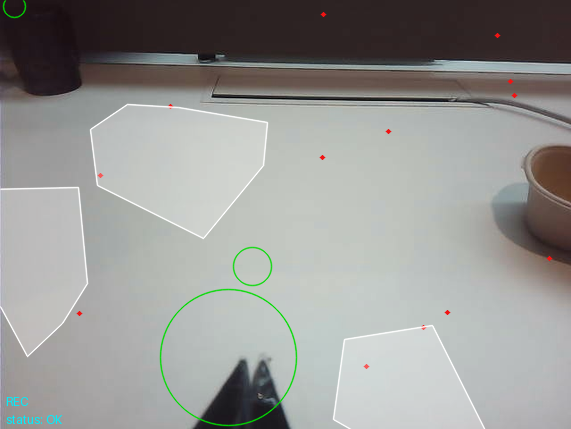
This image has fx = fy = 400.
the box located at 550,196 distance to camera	289 millimetres
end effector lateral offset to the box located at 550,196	Right: 191 millimetres
